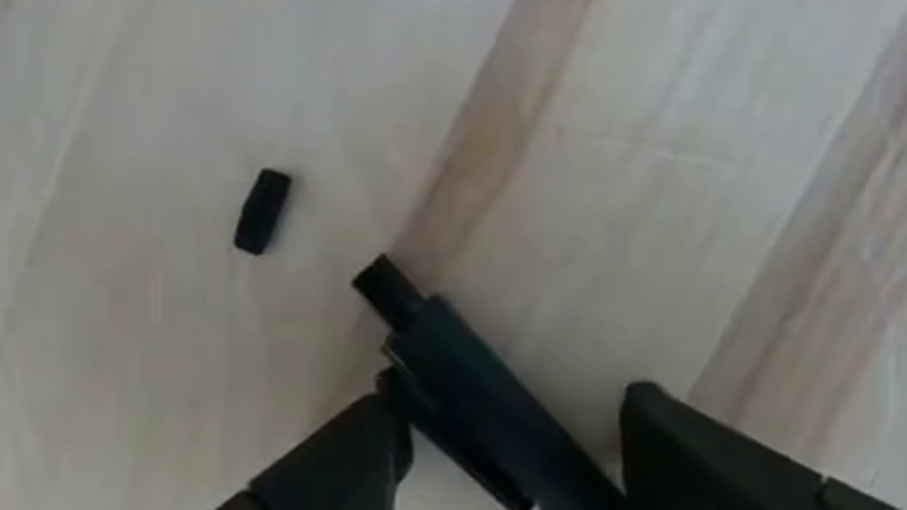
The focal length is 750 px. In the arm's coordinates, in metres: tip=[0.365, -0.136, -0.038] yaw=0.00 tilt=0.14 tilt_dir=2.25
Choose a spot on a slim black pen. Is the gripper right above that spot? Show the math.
Slim black pen: pixel (458, 380)
Spot straight below the gripper: (496, 414)
Gap right in the image ≈ -0.005 m
Gap up in the image ≈ 0.008 m
Image right, in the arm's axes = (cos(yaw), sin(yaw)) = (cos(0.00), sin(0.00)) = (1.000, 0.000)
Image up, in the arm's axes = (-sin(yaw), cos(yaw)) = (0.000, 1.000)
Move = gap right × image right + gap up × image up = -0.005 × (1.000, 0.000) + 0.008 × (0.000, 1.000) = (-0.005, 0.008) m
Goal = tip + move = (0.365, -0.136) + (-0.005, 0.008) = (0.360, -0.128) m
Distance to move = √((-0.005)² + 0.008²) = 0.009 m
Lined up (within 0.02 m)? 0.009 < 0.02, so yes
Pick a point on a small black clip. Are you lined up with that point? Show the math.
Small black clip: pixel (262, 210)
Spot straight below the gripper: (496, 414)
Gap right in the image ≈ -0.032 m
Gap up in the image ≈ 0.031 m
Image right, in the arm's axes = (cos(yaw), sin(yaw)) = (cos(0.00), sin(0.00)) = (1.000, 0.000)
Image up, in the arm's axes = (-sin(yaw), cos(yaw)) = (0.000, 1.000)
Move = gap right × image right + gap up × image up = -0.032 × (1.000, 0.000) + 0.031 × (0.000, 1.000) = (-0.032, 0.031) m
Goal = tip + move = (0.365, -0.136) + (-0.032, 0.031) = (0.333, -0.105) m
Distance to move = √((-0.032)² + 0.031²) = 0.045 m
Lined up (within 0.02 m)? 0.045 ≥ 0.02, so no
